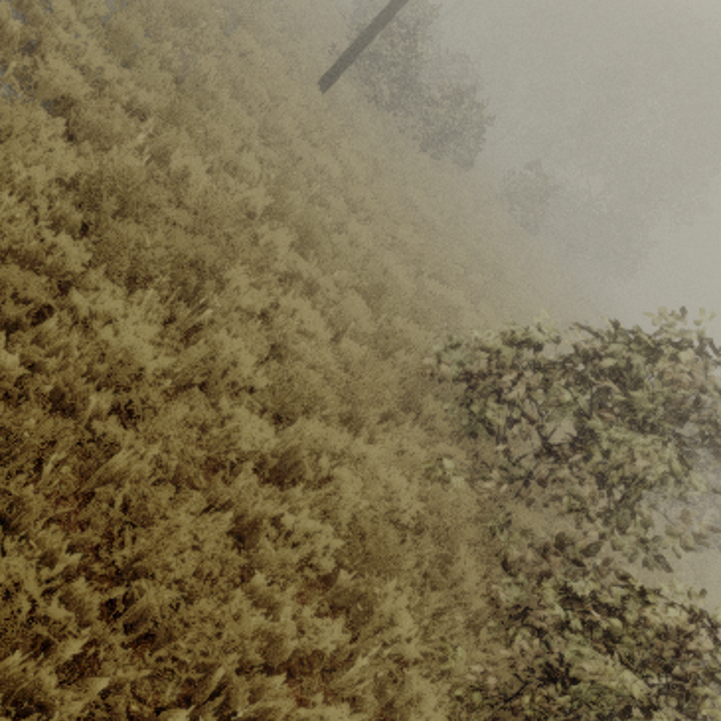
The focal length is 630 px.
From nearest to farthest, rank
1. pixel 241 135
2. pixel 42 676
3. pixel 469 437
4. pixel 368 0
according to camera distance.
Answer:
pixel 42 676, pixel 469 437, pixel 241 135, pixel 368 0

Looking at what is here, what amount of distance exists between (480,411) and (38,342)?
5119 millimetres

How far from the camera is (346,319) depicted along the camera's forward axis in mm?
8352

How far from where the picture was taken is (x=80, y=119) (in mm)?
6709

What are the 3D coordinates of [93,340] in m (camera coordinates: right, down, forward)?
(-1.86, -0.11, 4.55)

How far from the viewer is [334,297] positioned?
8.64 meters

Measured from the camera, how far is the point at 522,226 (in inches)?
1194

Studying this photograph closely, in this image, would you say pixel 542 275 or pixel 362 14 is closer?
pixel 542 275

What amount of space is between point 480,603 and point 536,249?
975 inches

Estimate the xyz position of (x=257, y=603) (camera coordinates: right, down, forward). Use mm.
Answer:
(-745, 1783, 4462)

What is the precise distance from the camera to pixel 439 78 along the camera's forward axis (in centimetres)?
3172

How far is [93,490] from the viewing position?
420cm

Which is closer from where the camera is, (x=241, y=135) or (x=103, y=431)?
(x=103, y=431)

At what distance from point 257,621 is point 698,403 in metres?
5.22

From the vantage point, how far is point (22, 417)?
3772 mm

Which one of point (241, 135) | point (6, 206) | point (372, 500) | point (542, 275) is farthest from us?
point (542, 275)

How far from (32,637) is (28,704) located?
35 cm

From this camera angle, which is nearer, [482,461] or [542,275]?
[482,461]

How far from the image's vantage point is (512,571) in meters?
6.87

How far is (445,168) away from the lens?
77.0 feet

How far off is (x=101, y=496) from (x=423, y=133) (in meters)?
20.3

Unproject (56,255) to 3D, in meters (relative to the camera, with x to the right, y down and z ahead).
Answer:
(-2.34, -0.78, 5.11)
